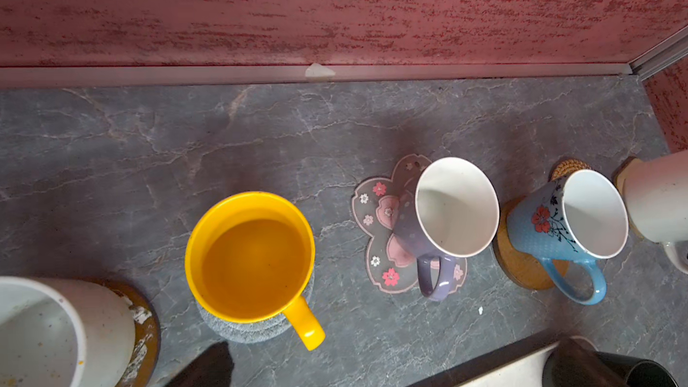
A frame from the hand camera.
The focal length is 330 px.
So if I just push forward from here, do I pass within 50 millimetres of the pink flower coaster at (x=375, y=206)?
A. No
B. Yes
A
The brown disc at (x=142, y=347) sideways from the fingers: how far?
A. right by 198 millimetres
B. left by 198 millimetres
B
How far would my fingertips travel in a straight line to get to the grey woven coaster at (x=242, y=333)?
A. 248 millimetres
B. 349 millimetres
A
How far must you still advance to be level with the brown disc at (x=142, y=347)?
A. 193 millimetres
B. 111 millimetres
B
